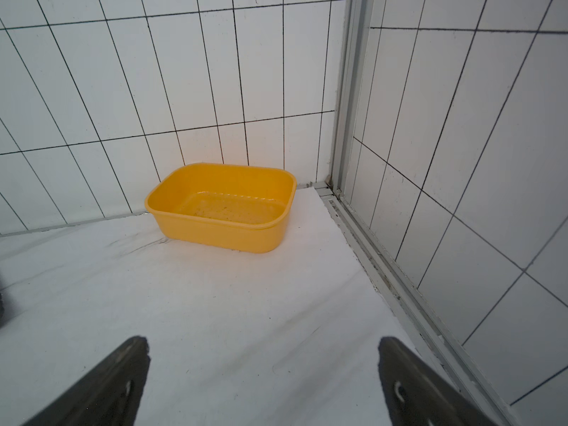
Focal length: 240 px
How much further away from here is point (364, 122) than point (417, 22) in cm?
~14.1 centimetres
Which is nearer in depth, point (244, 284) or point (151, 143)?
Point (244, 284)
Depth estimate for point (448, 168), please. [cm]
~29.8 centimetres
